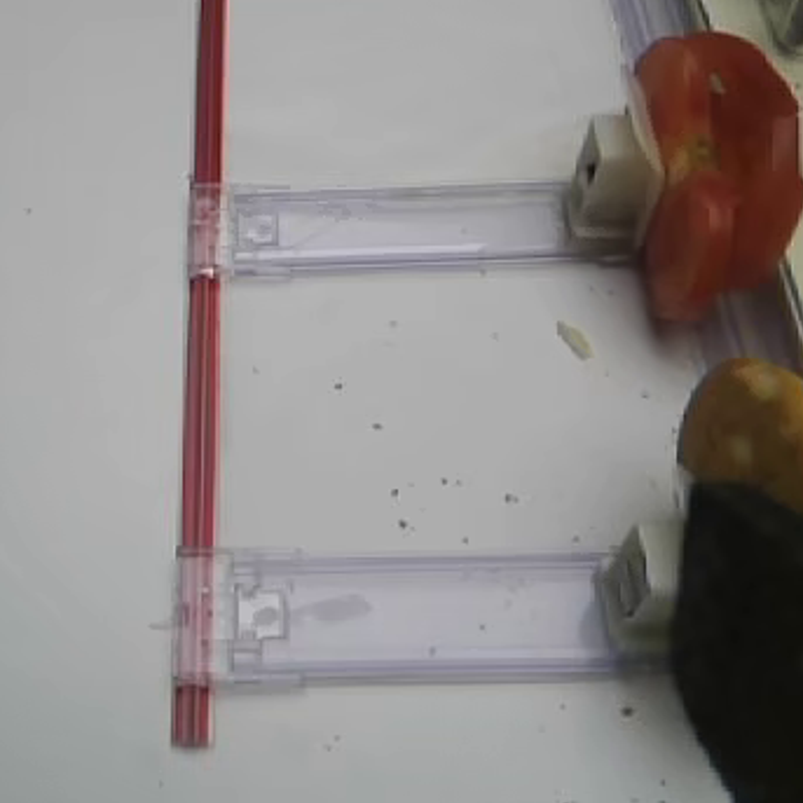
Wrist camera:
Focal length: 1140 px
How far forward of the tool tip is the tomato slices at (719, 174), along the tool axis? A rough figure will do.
Around 0.23m.
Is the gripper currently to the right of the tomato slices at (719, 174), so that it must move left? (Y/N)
N.
